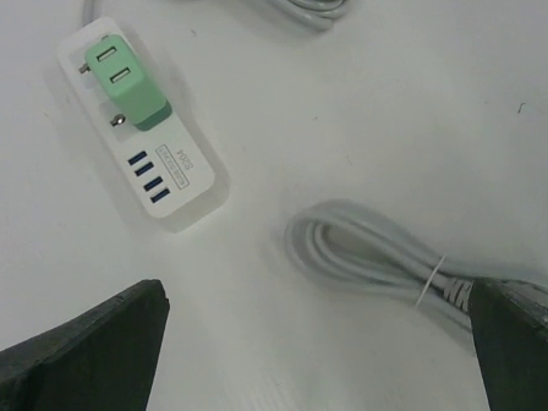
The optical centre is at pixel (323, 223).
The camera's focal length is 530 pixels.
Q1. camera frame is x right, y up, z backward. where is the green adapter, in centimeters?
A1. -11.6, 8.2, -30.4

Q2. How many centimeters is the white USB strip from the camera along each axis? The axes are x right, y up, z backward; give signed x, y, z.
A2. -10.0, 3.2, -33.2

